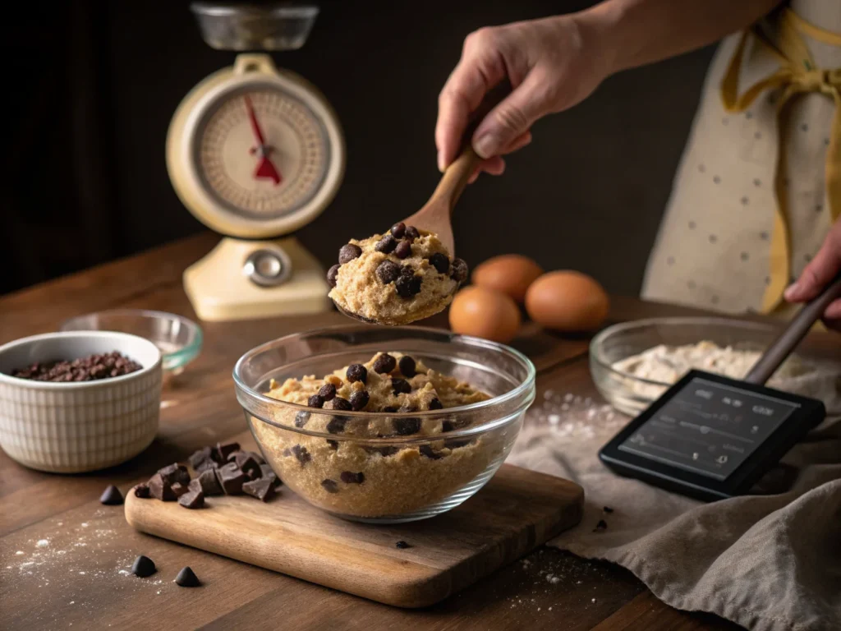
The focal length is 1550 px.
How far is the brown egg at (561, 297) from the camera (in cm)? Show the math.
Opposite edges: (524, 301), (609, 301)
Actual size ≈ 6.1 cm
Apparent size = 609 − 524 = 85 px
Distance = focal length × actual size / apparent size = 1550 × 6.1 / 85 = 111.2 cm
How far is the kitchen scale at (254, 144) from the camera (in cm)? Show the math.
Opposite edges: (254, 5), (254, 319)
Actual size ≈ 24.3 cm
Apparent size = 319 − 5 = 314 px
Distance = focal length × actual size / apparent size = 1550 × 24.3 / 314 = 120.0 cm
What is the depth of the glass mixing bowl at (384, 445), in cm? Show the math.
Opposite edges: (235, 394), (536, 394)
Actual size ≈ 16.0 cm
Apparent size = 536 − 235 = 301 px
Distance = focal length × actual size / apparent size = 1550 × 16.0 / 301 = 82.4 cm
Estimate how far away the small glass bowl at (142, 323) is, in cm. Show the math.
Opposite edges: (76, 317), (190, 363)
Actual size ≈ 8.6 cm
Apparent size = √((190 − 76)² + (363 − 317)²) = 123 px
Distance = focal length × actual size / apparent size = 1550 × 8.6 / 123 = 108.4 cm
